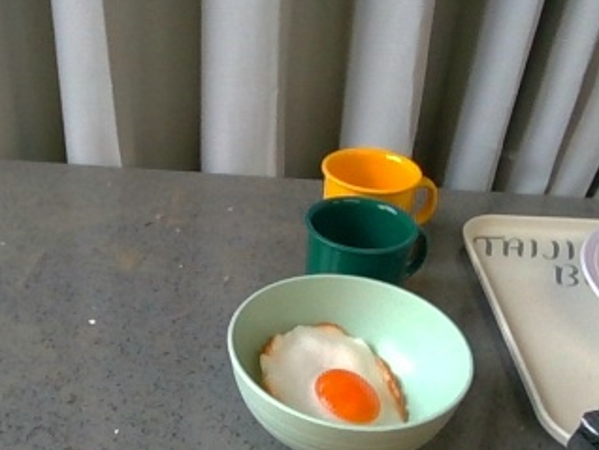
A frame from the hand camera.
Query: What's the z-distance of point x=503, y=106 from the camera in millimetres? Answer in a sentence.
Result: I'd say 670 mm.
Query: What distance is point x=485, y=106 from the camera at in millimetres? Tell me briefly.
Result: 672 mm from the camera.
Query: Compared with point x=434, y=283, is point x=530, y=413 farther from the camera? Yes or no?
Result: No
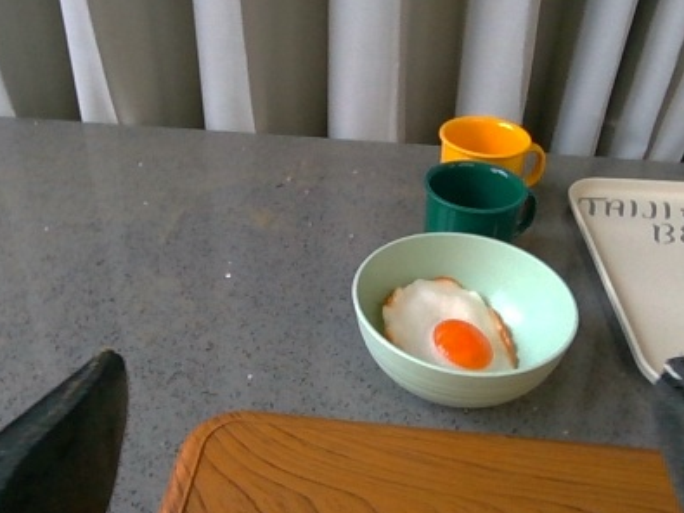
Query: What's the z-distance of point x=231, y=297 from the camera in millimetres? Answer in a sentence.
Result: I'd say 482 mm.
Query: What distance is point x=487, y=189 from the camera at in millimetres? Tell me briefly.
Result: 512 mm from the camera.
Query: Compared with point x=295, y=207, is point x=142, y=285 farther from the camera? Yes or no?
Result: No
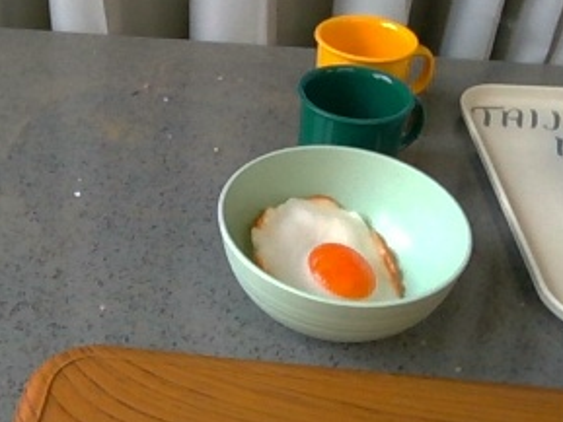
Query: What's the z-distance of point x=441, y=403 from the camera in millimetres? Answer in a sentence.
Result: I'd say 374 mm.
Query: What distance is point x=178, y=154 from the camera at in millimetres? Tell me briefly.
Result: 541 mm from the camera.
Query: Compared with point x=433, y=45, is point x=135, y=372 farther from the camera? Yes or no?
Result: No
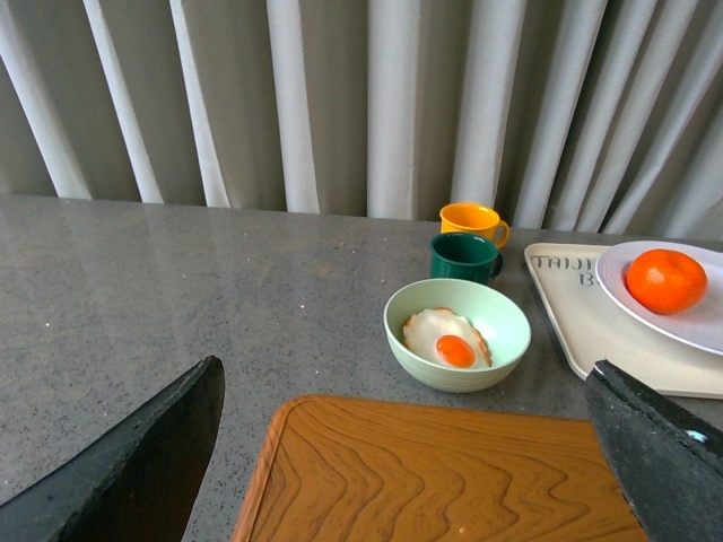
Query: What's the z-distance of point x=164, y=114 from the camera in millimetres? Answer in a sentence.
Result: I'd say 674 mm.
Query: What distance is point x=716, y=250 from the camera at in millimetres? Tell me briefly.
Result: 638 mm from the camera.
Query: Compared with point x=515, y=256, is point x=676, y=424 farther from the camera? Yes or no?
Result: No
